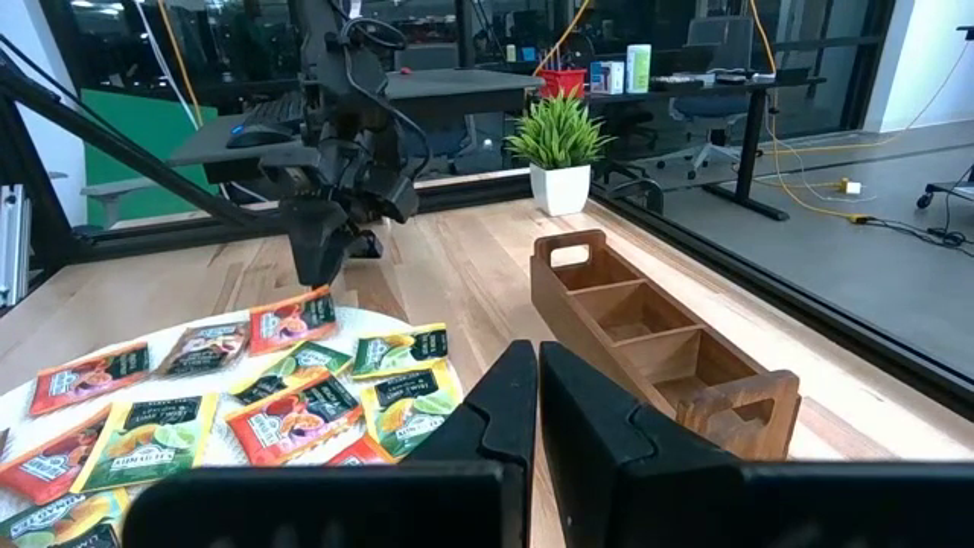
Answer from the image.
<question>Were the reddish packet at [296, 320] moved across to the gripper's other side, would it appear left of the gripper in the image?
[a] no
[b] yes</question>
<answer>a</answer>
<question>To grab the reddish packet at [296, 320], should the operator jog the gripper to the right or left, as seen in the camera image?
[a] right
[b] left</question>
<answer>b</answer>
